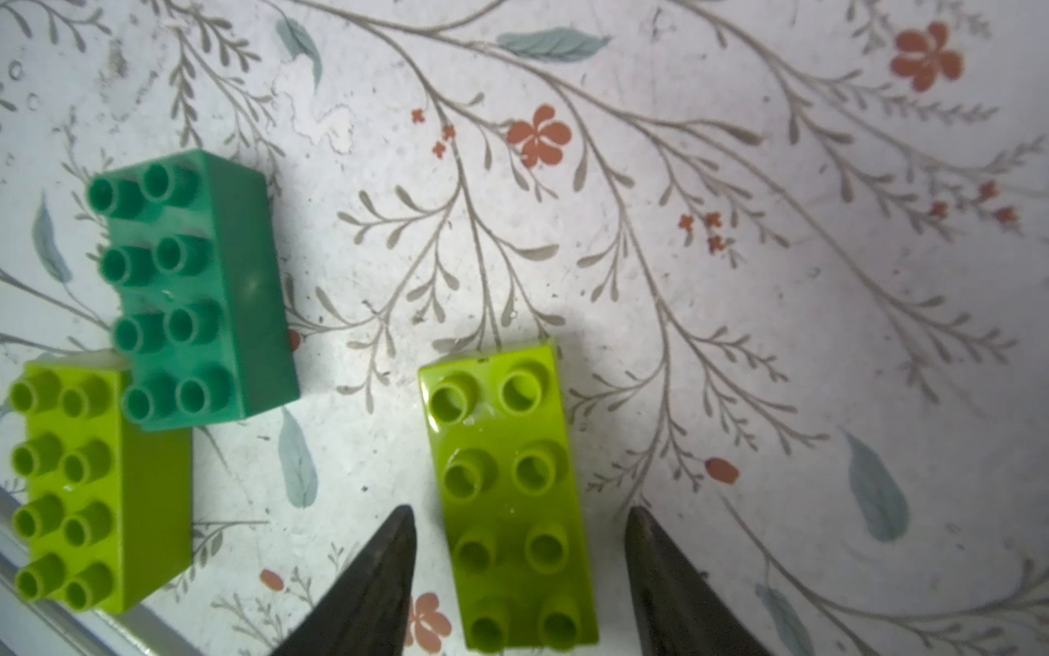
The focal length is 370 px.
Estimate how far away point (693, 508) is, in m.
0.098
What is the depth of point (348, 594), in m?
0.066
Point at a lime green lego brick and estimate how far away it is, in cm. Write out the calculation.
Location: (500, 449)
Edges: (444, 515), (576, 493)
Size in pixels = √((576 - 444)² + (515 - 493)²) = 134 px
Real size ≈ 2.9 cm
Distance from the camera = focal length × real size / size in pixels = 370 × 2.9 / 134 = 8.0 cm
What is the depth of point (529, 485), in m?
0.076
